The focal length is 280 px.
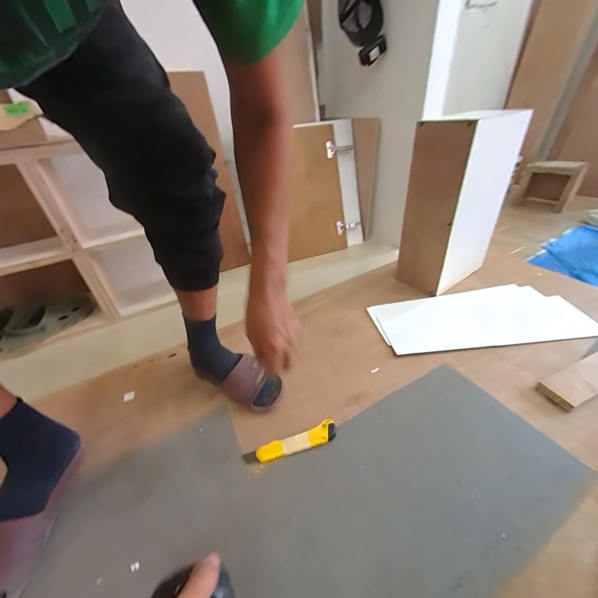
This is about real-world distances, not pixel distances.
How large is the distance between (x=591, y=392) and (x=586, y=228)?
3.203 feet

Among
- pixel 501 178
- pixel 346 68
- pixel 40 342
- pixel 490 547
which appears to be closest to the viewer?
pixel 490 547

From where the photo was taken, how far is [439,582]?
0.348m

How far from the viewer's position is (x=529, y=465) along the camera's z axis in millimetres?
439

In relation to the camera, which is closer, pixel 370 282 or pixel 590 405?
pixel 590 405

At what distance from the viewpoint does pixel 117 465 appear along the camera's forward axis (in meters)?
0.505

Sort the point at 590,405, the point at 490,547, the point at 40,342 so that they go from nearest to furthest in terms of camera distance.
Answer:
the point at 490,547
the point at 590,405
the point at 40,342

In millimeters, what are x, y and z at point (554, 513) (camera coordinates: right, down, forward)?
(353, 297, 387)

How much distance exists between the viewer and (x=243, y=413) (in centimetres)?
55.5

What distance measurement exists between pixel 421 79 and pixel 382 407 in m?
1.076

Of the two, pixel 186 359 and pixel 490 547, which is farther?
pixel 186 359

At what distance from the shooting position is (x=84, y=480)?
1.587ft

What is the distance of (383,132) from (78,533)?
146.2 cm

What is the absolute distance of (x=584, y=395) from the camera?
0.521 metres

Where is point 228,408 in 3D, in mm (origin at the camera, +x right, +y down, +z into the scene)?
(-144, 221, 568)

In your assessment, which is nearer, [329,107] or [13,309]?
[13,309]

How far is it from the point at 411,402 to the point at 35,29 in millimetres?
654

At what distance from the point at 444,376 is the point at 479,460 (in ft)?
0.541

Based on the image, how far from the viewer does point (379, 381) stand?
0.599 metres

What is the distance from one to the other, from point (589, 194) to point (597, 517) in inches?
65.31

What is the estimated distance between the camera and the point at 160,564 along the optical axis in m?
0.375

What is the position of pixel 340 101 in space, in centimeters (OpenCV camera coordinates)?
(19.7, -93.2, 132.0)

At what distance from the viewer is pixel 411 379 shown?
1.948 feet
